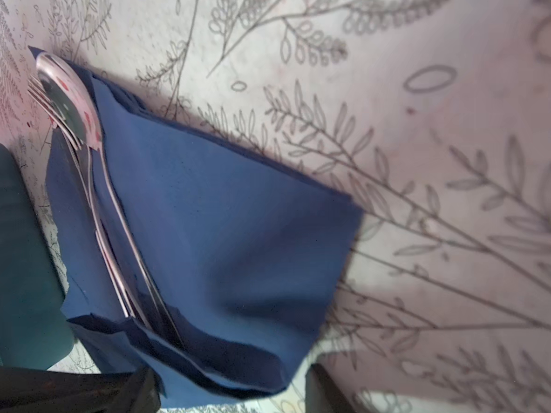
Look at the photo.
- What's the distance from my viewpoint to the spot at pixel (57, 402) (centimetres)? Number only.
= 12.0
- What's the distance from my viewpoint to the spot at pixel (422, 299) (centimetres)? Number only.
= 7.3
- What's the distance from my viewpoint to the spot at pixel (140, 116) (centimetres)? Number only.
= 11.3
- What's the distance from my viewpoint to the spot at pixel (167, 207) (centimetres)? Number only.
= 11.4
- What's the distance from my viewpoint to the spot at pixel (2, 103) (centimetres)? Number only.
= 26.5
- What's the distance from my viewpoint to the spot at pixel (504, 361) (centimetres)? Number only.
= 6.6
